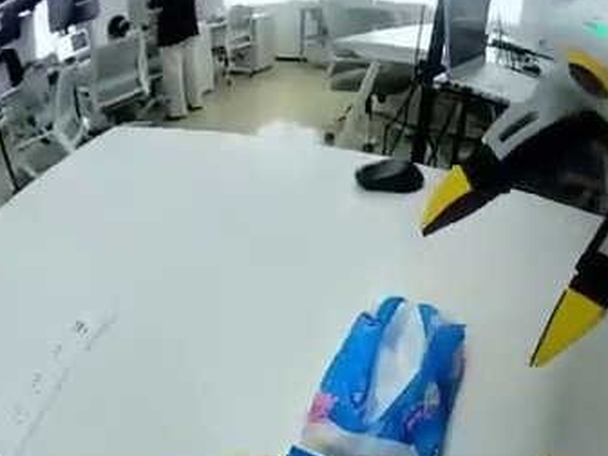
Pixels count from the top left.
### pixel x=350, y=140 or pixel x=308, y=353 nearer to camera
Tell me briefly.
Pixel x=308, y=353 sits closer.

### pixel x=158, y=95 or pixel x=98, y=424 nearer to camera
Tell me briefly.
Pixel x=98, y=424 sits closer.

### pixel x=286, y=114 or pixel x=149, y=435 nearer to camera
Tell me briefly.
Pixel x=149, y=435 sits closer.

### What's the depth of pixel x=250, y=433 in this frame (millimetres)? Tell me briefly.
It's 269 mm away.

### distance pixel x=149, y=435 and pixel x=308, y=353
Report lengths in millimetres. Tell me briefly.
Straight line: 163 mm.

